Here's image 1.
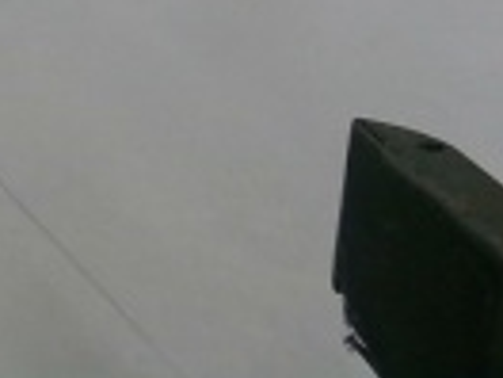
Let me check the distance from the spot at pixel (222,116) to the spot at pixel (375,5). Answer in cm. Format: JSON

{"answer_cm": 5.6}

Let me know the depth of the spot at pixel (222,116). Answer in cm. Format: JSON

{"answer_cm": 20.7}

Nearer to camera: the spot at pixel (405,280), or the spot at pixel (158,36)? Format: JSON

{"answer": "spot at pixel (405,280)"}

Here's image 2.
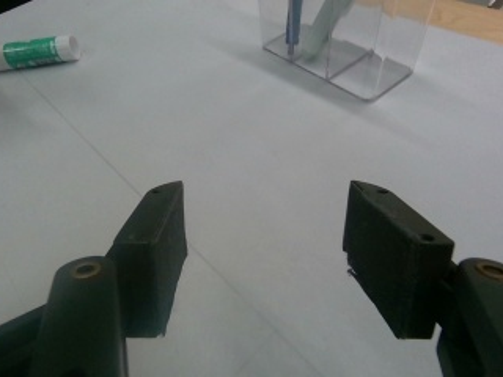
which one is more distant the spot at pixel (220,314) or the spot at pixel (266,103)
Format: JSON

{"answer": "spot at pixel (266,103)"}

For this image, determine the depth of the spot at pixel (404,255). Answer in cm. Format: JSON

{"answer_cm": 7.5}

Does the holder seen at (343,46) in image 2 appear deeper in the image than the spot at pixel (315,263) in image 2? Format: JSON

{"answer": true}

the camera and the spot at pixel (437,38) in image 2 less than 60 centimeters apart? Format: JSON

{"answer": true}

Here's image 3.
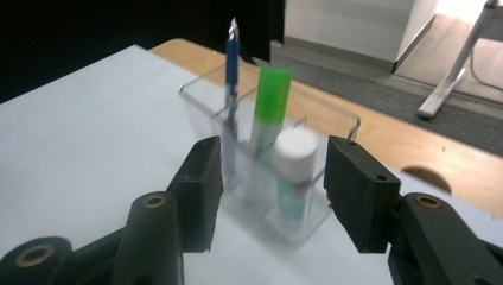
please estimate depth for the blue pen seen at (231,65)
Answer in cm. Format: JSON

{"answer_cm": 22.0}

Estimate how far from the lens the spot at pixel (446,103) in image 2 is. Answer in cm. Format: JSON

{"answer_cm": 25.8}

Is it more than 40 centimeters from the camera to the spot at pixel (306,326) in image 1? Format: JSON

{"answer": false}

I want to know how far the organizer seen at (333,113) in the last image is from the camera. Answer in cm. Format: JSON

{"answer_cm": 18.6}

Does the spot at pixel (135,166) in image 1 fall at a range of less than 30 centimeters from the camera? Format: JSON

{"answer": true}

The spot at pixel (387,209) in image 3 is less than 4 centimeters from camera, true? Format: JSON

{"answer": false}

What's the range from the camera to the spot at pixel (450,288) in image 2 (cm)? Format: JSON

{"answer_cm": 7.1}

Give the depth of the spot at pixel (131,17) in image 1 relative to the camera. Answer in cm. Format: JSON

{"answer_cm": 22.0}

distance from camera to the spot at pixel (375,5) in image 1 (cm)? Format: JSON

{"answer_cm": 23.2}

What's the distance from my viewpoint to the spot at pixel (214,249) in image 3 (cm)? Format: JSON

{"answer_cm": 21.7}

